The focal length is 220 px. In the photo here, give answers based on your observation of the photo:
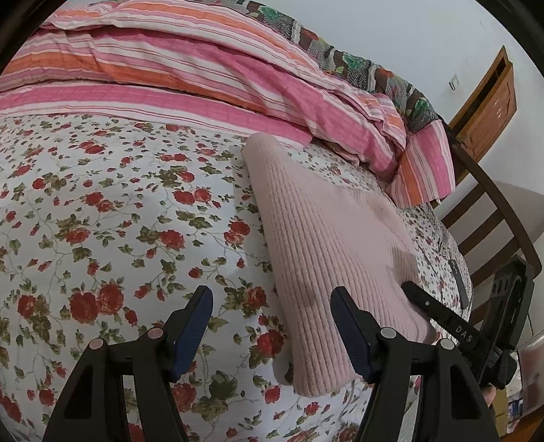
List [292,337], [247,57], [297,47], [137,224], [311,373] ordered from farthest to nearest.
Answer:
[297,47], [247,57], [137,224], [292,337], [311,373]

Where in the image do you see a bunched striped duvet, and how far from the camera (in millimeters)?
[176,69], 292 millimeters

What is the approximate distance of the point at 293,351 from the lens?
127 millimetres

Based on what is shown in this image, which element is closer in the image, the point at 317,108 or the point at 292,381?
the point at 292,381

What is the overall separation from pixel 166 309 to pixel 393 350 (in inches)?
5.13

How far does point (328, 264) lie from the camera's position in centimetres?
15.5

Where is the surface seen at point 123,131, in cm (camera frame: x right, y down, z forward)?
(-20.7, -13.0, 23.7)

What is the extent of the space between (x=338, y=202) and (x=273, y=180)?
0.082 meters

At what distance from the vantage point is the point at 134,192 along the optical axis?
18.0 cm

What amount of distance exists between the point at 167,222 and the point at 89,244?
0.238 feet

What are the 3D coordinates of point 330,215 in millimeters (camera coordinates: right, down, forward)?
(56, -6, 204)

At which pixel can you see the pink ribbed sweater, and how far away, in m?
(321, 243), 0.167 m

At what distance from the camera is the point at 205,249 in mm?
174

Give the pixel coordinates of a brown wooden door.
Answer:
(488, 104)

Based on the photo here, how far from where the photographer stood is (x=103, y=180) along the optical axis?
16.9 cm

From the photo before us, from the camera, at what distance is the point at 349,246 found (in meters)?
0.180

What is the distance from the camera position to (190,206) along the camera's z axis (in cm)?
20.3

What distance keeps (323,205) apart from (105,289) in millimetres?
201

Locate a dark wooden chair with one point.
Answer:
(504, 208)

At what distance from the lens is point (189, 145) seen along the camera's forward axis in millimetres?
282

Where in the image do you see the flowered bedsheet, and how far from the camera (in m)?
(116,207), 0.157 m

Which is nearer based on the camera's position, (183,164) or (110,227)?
(110,227)
